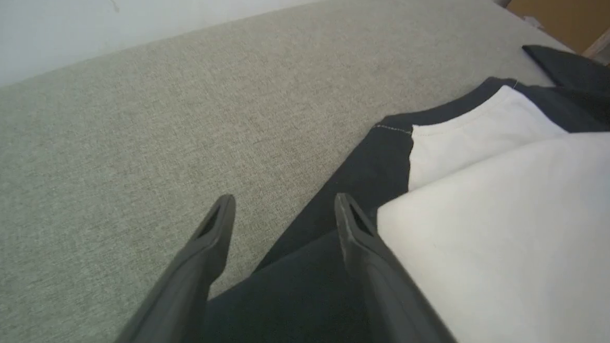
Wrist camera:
what is distance of the spot at (21, 203) to the camera
Measure in metres. A rough figure will do. 0.15 m.
Would you say the spot at (335, 113) is behind the spot at (247, 271), depth-wise, from the camera's view? (yes/no) Yes.
Please tell me the depth of the spot at (36, 139) as seen from the camera. Measure in metres. A rough figure will do. 0.18 m.
Check if the spot at (369, 187) is closer to camera than the spot at (418, 314). (yes/no) No.
Depth estimate for the spot at (346, 233), please. Measure in metres. A rough figure will do. 0.09 m.
